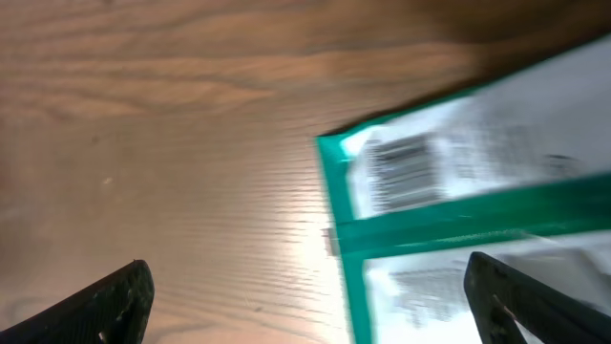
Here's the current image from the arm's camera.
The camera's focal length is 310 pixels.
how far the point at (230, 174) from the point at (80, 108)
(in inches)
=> 5.5
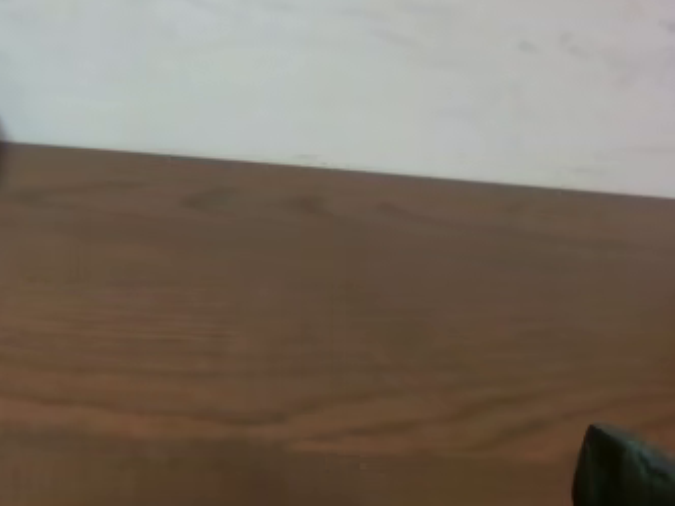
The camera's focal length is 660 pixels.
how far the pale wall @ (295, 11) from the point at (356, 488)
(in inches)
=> 15.2
